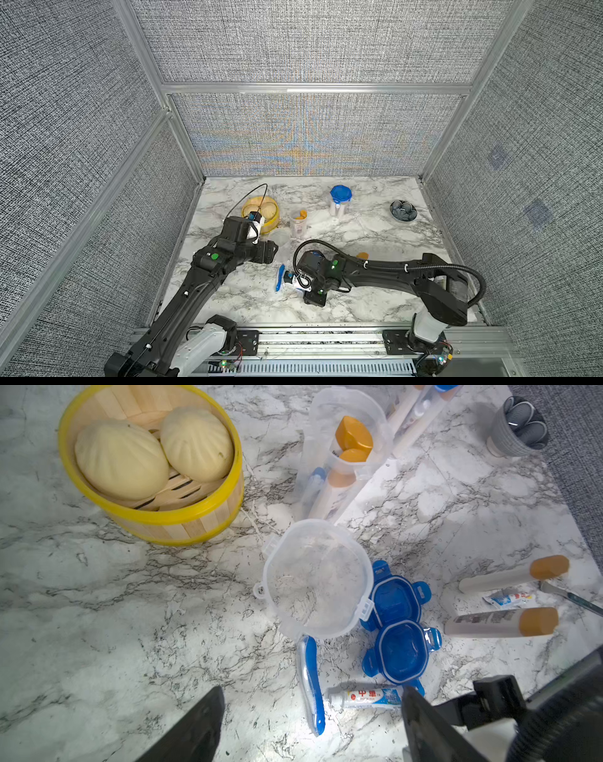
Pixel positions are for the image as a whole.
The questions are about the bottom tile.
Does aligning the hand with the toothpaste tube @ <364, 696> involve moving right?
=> Yes
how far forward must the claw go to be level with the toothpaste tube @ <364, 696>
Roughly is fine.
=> Approx. 11 cm
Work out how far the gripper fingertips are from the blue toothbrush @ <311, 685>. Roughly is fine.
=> Approx. 16 cm
